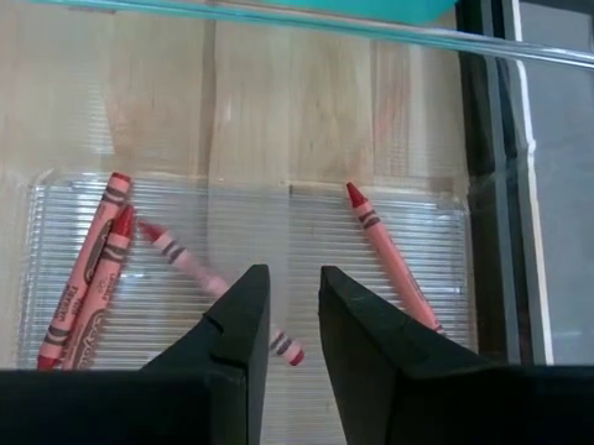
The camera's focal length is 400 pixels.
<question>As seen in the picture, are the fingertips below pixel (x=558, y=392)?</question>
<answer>No.</answer>
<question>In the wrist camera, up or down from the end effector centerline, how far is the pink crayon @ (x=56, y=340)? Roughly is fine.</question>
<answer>You need 0.05 m down.</answer>
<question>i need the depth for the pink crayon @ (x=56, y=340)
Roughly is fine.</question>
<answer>Its depth is about 0.16 m.</answer>
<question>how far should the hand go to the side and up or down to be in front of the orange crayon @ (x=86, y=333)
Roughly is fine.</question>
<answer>Jog 0.08 m left and 0.05 m down.</answer>
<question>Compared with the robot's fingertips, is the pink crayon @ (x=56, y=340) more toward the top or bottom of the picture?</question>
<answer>The pink crayon @ (x=56, y=340) is closer to the bottom edge than the robot's fingertips.</answer>
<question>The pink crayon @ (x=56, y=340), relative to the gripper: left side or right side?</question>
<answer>Should be left.</answer>
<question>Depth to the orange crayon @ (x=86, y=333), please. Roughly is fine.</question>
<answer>The depth is 0.17 m.</answer>
